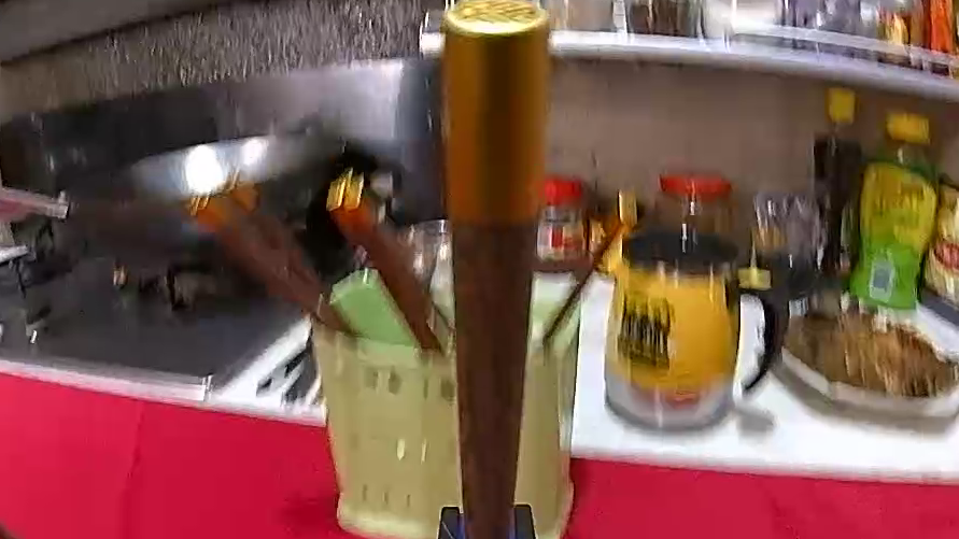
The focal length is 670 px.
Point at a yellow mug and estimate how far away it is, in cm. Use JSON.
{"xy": [674, 307], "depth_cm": 43.8}
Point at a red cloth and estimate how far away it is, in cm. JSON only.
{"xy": [189, 515], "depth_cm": 40.0}
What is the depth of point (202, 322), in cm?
66.5
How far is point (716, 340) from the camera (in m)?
0.446
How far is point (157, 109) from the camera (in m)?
0.878
